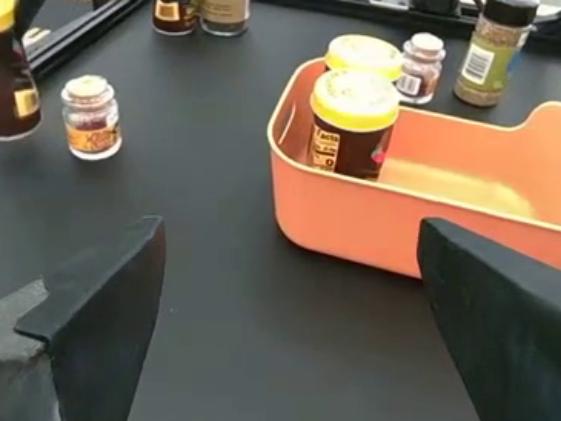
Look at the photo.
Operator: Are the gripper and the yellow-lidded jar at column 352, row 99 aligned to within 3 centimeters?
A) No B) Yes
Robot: A) No
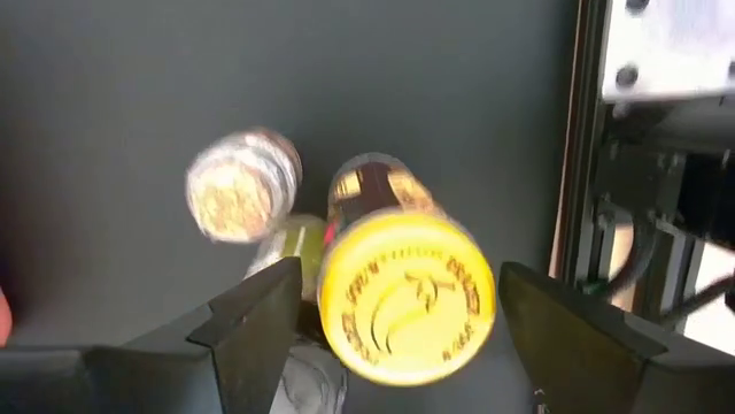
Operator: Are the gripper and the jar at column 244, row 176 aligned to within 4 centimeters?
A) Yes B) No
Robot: B) No
